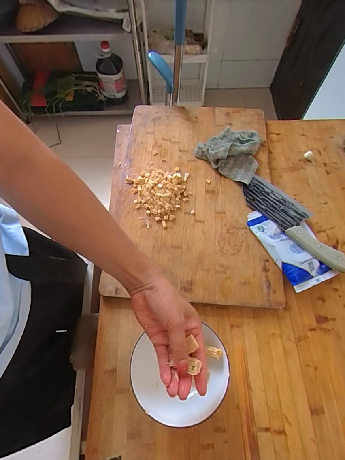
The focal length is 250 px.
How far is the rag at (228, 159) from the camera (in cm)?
57.3
